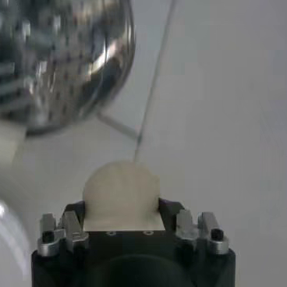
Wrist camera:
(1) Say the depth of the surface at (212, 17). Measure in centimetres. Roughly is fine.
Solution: Around 78 cm.
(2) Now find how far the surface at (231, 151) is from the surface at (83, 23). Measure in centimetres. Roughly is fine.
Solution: I'd say 64 cm.
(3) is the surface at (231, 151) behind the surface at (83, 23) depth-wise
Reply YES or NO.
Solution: YES.
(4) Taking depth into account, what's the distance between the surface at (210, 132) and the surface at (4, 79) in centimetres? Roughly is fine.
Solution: The distance is about 63 cm.
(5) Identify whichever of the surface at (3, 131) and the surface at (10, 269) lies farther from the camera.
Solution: The surface at (10, 269) is the more distant one.
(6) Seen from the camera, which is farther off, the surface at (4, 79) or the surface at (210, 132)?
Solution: The surface at (210, 132) is deeper.
